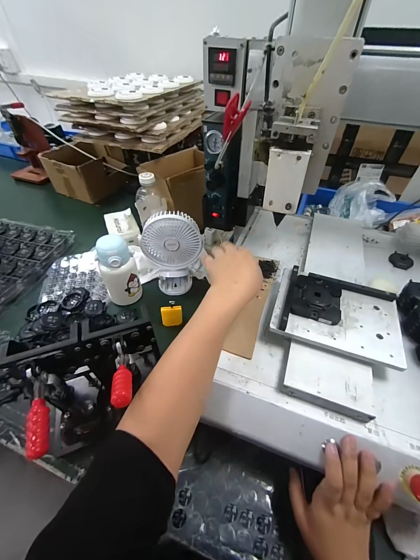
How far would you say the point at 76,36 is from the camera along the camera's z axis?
47.95 inches

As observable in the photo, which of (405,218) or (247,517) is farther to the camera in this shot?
(405,218)

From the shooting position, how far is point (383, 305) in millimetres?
401

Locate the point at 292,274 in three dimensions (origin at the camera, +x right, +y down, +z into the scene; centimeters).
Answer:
(16.0, -1.0, 44.6)

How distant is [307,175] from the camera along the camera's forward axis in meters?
0.41

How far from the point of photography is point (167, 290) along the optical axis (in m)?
0.67

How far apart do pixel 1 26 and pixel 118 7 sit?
53.1 centimetres

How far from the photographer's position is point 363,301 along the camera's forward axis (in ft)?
1.33

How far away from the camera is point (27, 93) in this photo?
1.31 metres

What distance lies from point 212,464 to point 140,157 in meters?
1.11

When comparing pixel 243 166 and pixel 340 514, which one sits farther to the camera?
pixel 243 166

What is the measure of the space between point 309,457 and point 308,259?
36.2cm

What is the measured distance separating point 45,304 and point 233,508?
0.60 metres

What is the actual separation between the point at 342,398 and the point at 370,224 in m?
0.68

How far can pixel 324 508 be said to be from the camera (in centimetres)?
28.4

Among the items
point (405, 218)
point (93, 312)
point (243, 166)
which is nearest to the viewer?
point (243, 166)

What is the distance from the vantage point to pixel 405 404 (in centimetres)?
33.1

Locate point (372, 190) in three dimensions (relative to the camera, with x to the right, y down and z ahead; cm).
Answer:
(60.2, -32.6, 85.5)

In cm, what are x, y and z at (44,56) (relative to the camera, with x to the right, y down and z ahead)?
(-80.4, -109.0, 123.6)

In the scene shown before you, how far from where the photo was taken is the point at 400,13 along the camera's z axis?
17.14 inches

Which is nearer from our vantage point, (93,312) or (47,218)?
(93,312)

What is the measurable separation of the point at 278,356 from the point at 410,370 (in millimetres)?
208

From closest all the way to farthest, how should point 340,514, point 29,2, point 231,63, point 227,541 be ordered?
point 340,514 → point 227,541 → point 231,63 → point 29,2
